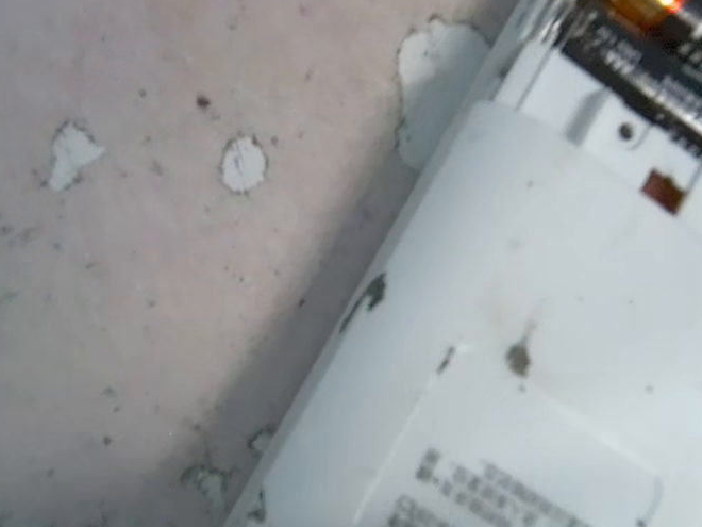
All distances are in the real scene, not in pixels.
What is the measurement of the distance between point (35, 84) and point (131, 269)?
2.7cm

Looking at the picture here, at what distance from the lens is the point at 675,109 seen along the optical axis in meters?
0.098

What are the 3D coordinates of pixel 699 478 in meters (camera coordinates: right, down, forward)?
(0.044, 0.026, 0.092)

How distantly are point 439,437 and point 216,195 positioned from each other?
0.144 feet

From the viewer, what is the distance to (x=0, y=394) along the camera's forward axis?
0.307ft

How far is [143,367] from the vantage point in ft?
0.318

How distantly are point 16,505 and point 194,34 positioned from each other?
2.56 inches

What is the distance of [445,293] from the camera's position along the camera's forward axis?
0.087 metres

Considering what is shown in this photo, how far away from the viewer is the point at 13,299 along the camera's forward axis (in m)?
0.095

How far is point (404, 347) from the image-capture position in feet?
0.280

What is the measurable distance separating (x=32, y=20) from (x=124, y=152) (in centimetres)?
2.1

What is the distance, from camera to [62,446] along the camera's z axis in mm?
94

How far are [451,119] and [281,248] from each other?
1.20 inches

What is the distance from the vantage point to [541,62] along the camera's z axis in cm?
9.6

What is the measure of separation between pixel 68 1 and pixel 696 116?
8.6cm

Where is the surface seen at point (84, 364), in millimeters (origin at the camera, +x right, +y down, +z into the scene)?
(-37, 13, 96)

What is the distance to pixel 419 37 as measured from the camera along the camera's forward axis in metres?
0.108

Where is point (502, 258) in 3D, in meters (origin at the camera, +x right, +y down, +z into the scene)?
(0.018, 0.000, 0.089)
